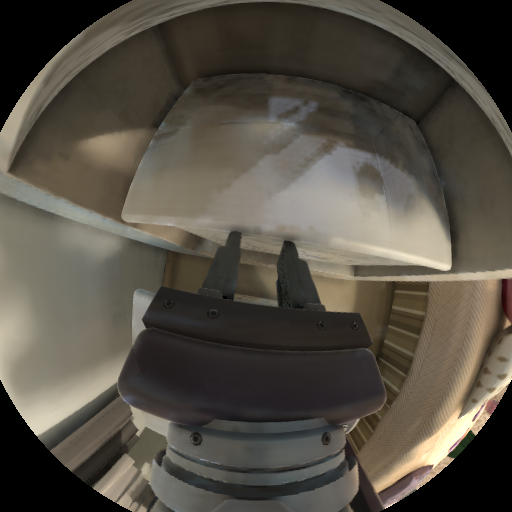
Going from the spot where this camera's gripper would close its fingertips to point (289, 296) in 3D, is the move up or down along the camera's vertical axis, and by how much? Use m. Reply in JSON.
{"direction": "down", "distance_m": 0.031}

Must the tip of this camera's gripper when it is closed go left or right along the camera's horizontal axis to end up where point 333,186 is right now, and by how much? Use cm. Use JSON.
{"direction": "right", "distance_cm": 6.9}

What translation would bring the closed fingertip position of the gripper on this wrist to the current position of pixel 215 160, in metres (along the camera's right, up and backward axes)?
(-0.044, 0.090, 0.004)

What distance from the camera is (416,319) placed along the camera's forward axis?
438mm

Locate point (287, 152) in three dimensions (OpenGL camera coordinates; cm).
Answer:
(3.1, 10.3, -14.7)

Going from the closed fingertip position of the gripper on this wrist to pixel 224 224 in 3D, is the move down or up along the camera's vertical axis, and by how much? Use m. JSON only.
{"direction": "up", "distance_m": 0.021}

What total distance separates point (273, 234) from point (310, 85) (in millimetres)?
261

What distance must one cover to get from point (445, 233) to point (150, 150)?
40.6 centimetres

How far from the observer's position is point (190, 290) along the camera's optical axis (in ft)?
2.456

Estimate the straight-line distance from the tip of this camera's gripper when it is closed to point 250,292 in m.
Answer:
0.605

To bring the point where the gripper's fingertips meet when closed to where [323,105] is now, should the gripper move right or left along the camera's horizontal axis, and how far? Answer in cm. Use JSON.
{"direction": "right", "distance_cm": 8.8}

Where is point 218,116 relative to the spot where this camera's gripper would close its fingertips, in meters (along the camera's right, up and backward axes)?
(-0.050, 0.166, -0.005)

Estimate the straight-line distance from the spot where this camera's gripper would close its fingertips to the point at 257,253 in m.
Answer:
0.337

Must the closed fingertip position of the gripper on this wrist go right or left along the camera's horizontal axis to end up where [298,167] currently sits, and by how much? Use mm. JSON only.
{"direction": "right", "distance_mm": 37}

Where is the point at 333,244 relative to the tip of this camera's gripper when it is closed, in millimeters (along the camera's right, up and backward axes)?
(64, 4, 15)

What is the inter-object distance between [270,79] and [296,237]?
26.7 cm

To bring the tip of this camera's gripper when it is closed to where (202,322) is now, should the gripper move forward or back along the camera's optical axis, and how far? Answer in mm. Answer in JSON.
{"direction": "back", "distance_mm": 98}

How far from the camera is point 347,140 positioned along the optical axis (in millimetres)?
147

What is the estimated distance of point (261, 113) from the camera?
0.512 feet

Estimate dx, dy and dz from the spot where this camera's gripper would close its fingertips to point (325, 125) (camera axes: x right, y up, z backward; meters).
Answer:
(0.079, 0.150, 0.003)
